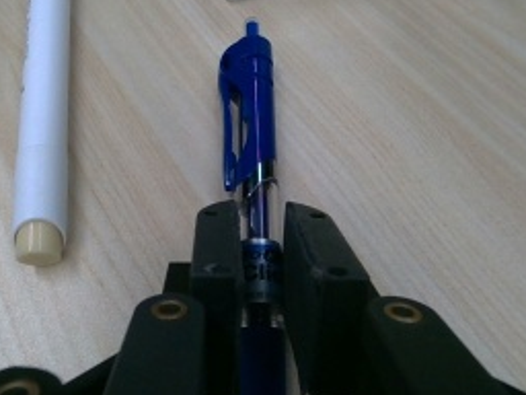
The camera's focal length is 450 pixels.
Q: If a laser dot intended for the blue ballpoint pen at (x=247, y=60) fell on the white pen at (x=42, y=153), would the dot be off to the right or left of where it should be? Answer in JSON.
A: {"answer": "left"}
Q: Does the white pen at (x=42, y=153) fall inside the left half of the frame? Answer in JSON.
A: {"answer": "yes"}
